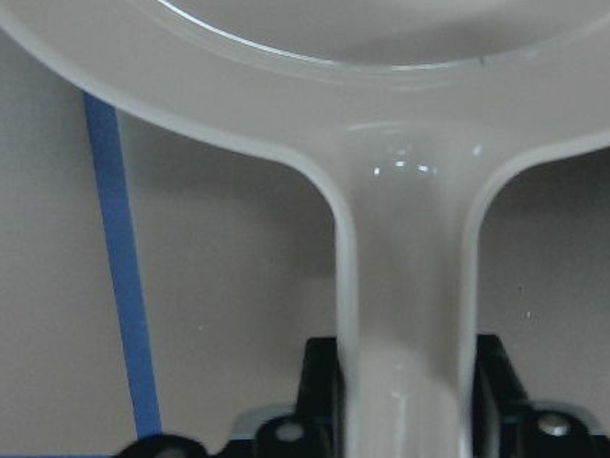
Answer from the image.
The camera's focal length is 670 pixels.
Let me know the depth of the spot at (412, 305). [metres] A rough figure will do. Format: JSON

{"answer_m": 0.15}

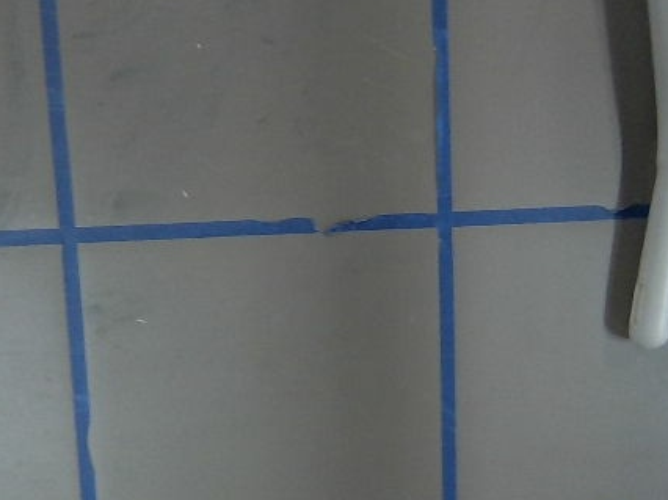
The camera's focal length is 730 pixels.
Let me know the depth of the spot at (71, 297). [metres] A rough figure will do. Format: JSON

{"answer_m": 0.45}

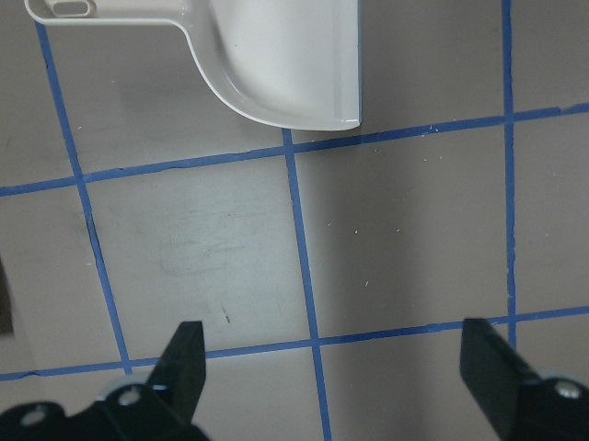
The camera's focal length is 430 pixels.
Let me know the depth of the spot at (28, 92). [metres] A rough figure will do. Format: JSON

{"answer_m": 0.47}

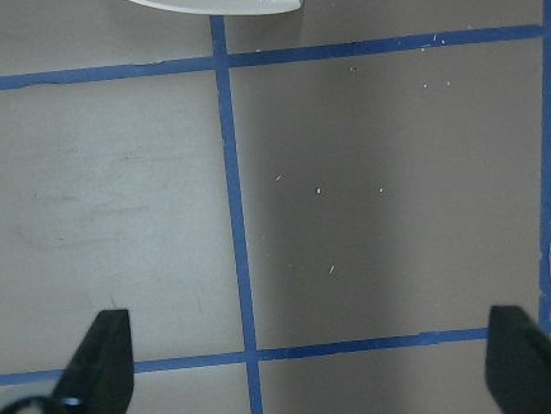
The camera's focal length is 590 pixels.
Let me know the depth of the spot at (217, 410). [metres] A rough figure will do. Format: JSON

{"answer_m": 0.51}

